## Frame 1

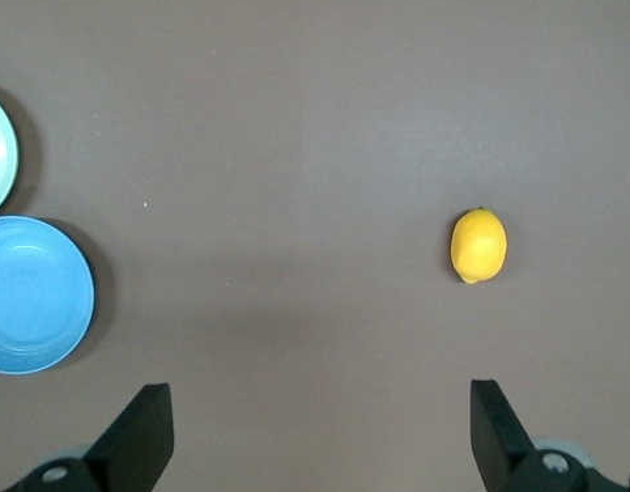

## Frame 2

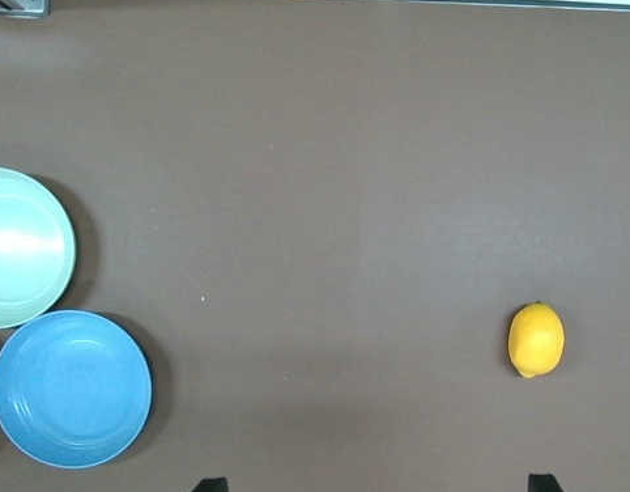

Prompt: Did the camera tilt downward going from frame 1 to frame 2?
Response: no

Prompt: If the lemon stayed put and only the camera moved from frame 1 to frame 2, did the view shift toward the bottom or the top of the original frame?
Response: the top

